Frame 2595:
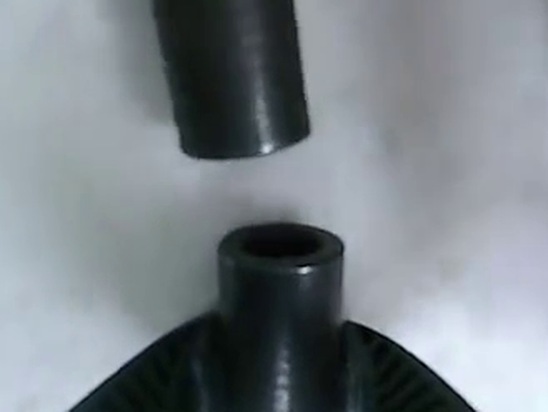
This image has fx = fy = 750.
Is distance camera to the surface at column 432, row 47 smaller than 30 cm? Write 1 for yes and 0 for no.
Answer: 1
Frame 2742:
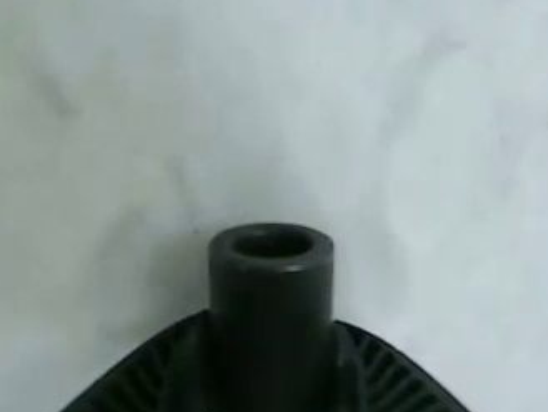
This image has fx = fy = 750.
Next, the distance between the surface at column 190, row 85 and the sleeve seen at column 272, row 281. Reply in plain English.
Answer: About 4.2 cm apart.
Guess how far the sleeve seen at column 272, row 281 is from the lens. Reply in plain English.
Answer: 11.6 cm.
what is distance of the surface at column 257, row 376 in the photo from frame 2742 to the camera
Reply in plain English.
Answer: 12.1 cm from the camera.
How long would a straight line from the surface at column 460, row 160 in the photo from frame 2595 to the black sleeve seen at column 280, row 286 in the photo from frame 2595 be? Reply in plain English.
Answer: 4.4 cm or so.
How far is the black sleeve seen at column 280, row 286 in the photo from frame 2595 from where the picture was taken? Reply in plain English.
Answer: About 11.6 cm.
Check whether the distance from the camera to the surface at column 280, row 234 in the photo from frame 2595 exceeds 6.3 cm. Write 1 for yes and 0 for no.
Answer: 1
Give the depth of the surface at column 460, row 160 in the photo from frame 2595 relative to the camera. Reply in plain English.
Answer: It's roughly 13.6 cm from the lens.
